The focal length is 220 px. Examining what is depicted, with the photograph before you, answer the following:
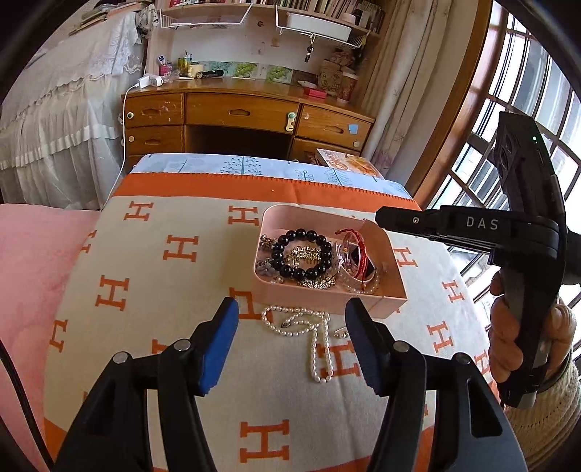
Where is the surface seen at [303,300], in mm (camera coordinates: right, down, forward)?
(15, 57, 231)

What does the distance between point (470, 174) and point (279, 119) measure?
815mm

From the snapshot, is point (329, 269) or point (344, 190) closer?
point (329, 269)

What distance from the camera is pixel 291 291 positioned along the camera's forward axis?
21.9 cm

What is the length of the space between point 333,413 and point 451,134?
928 millimetres

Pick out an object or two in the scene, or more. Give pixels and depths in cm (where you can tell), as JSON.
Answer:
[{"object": "pink tray", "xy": [269, 218], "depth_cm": 29.3}, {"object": "orange-patterned blanket", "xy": [153, 291], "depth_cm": 22.1}, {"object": "pearl necklace", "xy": [312, 327]}]

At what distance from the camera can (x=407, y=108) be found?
0.744 metres

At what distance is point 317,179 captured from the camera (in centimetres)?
45.8

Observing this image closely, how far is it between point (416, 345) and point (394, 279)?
98 millimetres

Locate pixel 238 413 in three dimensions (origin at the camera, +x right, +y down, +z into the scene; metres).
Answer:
(-0.047, 0.154, 0.160)

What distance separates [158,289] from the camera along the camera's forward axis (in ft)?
0.735

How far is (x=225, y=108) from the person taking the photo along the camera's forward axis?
782 mm

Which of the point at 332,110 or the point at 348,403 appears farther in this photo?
the point at 332,110

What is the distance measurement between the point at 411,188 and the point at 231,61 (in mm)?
1247

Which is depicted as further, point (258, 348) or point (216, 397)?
point (258, 348)

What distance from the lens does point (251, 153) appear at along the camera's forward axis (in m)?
1.156

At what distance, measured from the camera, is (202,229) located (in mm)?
298

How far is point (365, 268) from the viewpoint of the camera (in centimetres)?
27.1
